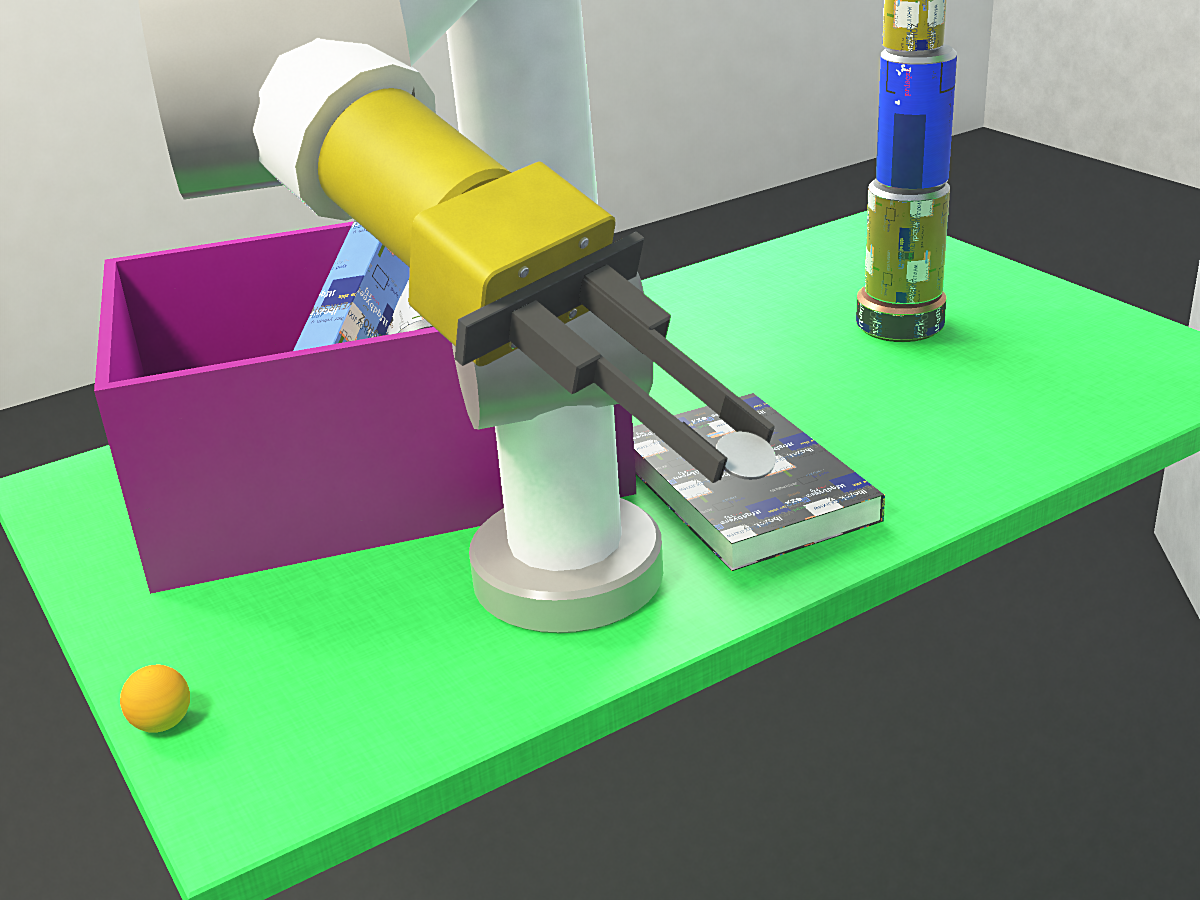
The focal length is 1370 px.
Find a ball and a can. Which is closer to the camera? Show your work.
Ball: at (155, 698), depth ~ 85.7 cm
Can: at (915, 120), depth ~ 121.0 cm
Depths: 85.7 < 121.0
Answer: ball
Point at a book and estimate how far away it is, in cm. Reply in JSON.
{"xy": [766, 506], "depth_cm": 102.5}
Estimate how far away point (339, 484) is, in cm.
101.9
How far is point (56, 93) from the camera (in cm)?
304.0
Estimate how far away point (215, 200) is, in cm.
333.1
